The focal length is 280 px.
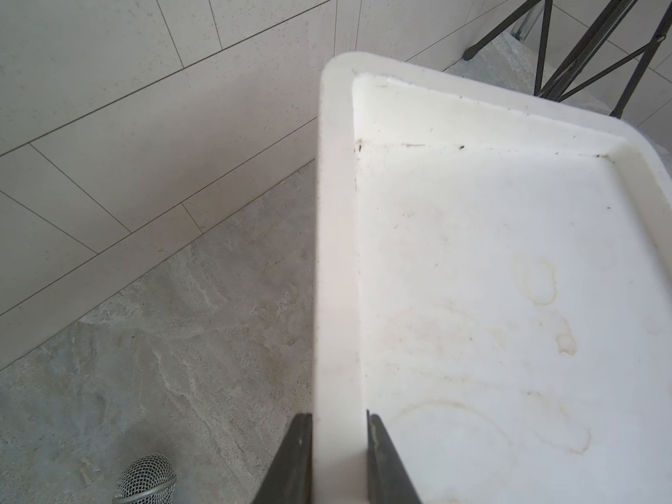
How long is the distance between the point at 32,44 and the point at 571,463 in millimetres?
348

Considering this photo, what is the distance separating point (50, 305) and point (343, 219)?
366 mm

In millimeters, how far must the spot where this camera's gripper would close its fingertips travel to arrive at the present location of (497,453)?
60

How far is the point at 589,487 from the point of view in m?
0.097

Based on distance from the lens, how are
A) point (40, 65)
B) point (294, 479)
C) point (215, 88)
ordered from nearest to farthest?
point (294, 479)
point (40, 65)
point (215, 88)

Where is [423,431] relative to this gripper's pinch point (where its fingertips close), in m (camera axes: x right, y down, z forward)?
(0.030, 0.007, 0.006)

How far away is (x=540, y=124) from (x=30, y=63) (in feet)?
1.016

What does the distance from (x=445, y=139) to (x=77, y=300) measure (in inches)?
15.72

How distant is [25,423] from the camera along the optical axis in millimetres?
290

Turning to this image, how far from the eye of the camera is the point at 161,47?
0.231m

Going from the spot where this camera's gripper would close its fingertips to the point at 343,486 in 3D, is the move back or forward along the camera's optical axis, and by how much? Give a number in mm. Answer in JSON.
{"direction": "back", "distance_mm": 25}

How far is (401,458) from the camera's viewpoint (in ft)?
0.319

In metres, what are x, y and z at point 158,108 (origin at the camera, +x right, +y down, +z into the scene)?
(-0.158, -0.119, 0.257)

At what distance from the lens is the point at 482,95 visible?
0.475 ft

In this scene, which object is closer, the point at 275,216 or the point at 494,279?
the point at 494,279

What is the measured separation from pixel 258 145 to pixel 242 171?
0.037m

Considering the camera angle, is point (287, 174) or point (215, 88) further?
point (287, 174)

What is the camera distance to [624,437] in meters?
0.105

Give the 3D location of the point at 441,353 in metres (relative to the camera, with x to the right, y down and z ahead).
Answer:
(0.042, 0.038, 0.109)

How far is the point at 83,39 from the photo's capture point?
197mm

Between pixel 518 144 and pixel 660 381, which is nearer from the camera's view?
pixel 660 381

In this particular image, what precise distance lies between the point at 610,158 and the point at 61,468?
0.522 metres

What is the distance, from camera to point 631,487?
0.098 metres

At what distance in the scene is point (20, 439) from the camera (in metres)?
0.284

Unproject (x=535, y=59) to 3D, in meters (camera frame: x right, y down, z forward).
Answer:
(0.415, -0.373, 0.593)

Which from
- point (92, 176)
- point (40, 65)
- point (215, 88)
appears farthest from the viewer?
point (215, 88)

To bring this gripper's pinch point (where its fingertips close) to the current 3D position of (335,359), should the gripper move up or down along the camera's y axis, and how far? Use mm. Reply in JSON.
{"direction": "up", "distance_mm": 26}
